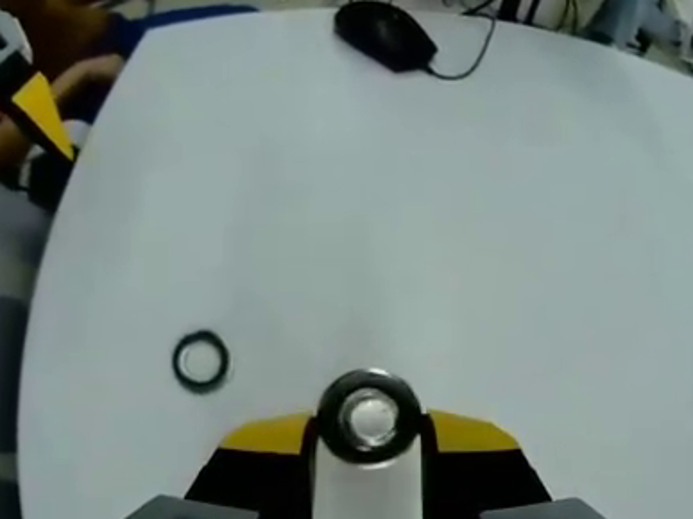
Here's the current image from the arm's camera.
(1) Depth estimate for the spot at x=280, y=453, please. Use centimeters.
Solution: Somewhere near 8.2cm.
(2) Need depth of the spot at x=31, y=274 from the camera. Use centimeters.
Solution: It's about 22.9cm away.
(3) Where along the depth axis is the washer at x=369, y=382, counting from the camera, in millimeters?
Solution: Estimated at 130mm.
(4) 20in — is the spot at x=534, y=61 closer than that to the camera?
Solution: Yes
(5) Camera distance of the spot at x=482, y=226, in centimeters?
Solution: Close to 23.5cm.
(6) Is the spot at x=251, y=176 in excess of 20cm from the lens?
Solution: Yes
